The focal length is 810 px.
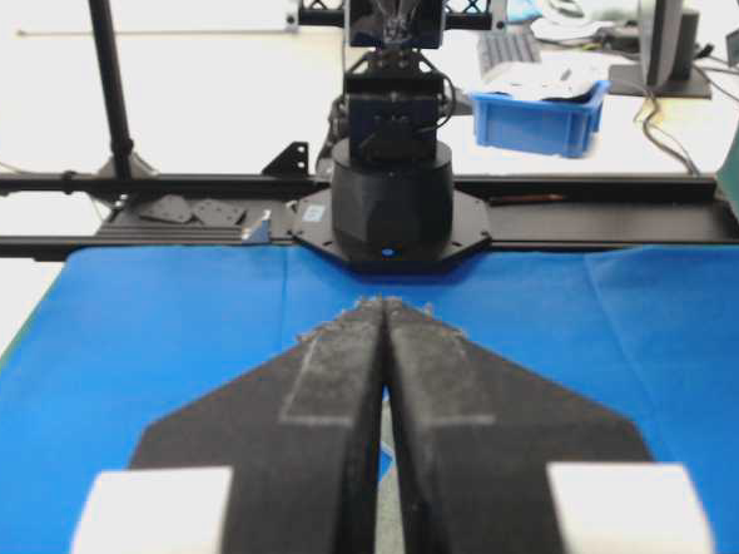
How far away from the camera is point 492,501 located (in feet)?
0.26

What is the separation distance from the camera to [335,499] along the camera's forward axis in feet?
0.26

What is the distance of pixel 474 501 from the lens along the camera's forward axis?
7.8 centimetres

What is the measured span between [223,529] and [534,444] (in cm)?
3.3

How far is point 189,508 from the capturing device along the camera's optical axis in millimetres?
77

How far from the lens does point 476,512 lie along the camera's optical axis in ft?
0.25

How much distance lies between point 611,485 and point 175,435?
45 mm

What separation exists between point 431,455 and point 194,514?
2.6 cm

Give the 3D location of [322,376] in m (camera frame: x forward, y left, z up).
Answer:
(0.108, 0.006, -0.013)

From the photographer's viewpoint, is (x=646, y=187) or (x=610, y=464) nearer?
(x=610, y=464)

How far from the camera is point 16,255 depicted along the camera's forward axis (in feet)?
2.53

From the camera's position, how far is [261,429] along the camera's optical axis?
89 millimetres

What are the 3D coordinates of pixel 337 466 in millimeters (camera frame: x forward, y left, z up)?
(83, 3, -19)

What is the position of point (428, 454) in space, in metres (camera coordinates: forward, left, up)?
(0.089, -0.007, -0.020)

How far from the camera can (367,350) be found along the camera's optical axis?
0.397ft

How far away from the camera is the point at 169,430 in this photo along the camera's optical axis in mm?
87

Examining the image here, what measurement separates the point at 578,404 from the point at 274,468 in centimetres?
3.8

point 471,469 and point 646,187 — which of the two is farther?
point 646,187
